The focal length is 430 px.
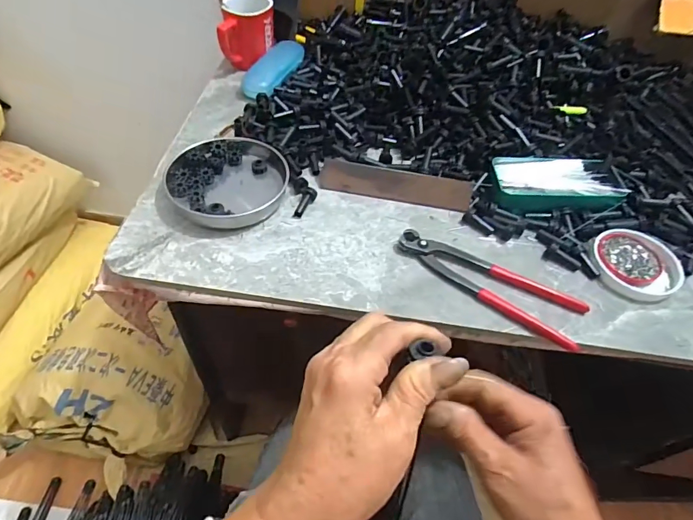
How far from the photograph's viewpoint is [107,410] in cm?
89.0

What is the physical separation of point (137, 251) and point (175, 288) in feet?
0.199

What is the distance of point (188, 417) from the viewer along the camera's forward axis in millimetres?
973

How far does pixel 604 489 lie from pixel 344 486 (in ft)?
4.300

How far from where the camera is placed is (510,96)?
0.611 m

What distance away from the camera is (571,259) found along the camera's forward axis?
1.613ft

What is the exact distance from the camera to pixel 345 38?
71.6cm

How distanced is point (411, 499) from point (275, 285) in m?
0.334

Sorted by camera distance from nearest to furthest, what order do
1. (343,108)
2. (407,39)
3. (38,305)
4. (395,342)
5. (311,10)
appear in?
(395,342) → (343,108) → (407,39) → (311,10) → (38,305)

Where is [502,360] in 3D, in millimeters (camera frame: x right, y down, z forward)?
(437, 282, 1231)

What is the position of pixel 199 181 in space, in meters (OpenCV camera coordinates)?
(-0.178, -0.096, 0.515)

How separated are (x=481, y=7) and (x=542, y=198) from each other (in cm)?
40.4

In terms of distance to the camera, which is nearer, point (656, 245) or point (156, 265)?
point (156, 265)

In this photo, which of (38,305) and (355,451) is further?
(38,305)

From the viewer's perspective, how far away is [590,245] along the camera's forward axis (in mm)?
500

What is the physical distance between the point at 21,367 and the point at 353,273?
103.5 cm

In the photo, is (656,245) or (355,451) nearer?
(355,451)

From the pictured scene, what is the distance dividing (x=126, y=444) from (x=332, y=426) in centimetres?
88.6

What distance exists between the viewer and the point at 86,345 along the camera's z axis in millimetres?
951

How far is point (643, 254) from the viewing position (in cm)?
50.3

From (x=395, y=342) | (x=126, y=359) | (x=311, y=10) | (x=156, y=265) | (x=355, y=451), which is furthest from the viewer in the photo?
(x=126, y=359)

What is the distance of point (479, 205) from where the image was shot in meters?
0.531

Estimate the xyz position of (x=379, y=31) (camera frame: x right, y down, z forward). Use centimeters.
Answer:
(5.4, -38.1, 71.8)
